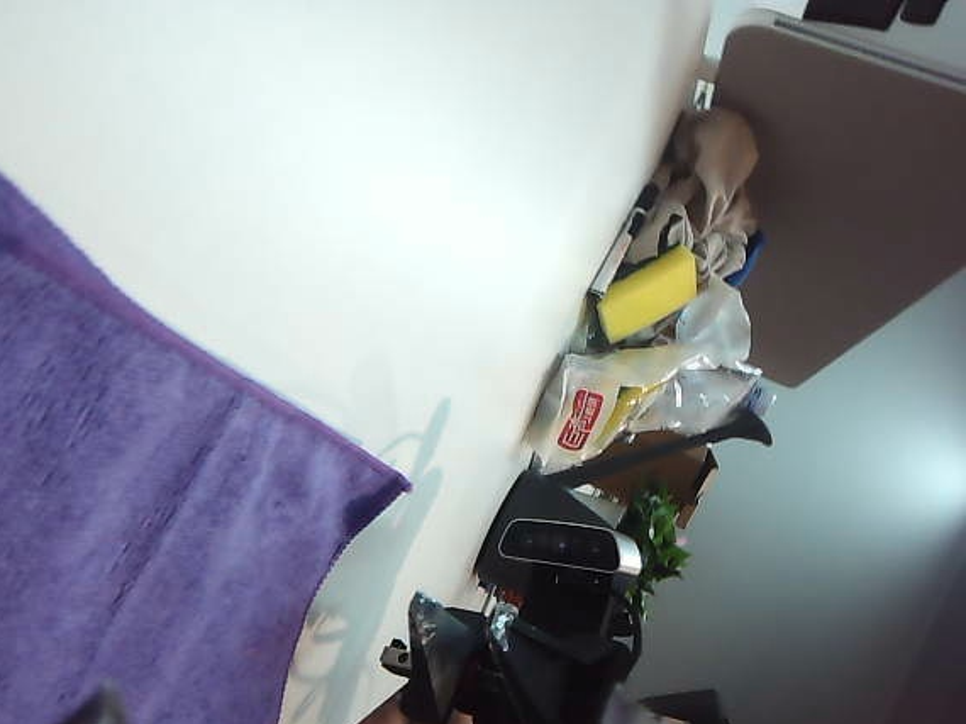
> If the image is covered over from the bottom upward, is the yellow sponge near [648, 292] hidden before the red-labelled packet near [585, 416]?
no
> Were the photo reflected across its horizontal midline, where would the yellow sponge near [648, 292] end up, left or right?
right
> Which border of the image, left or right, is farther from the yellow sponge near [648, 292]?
left
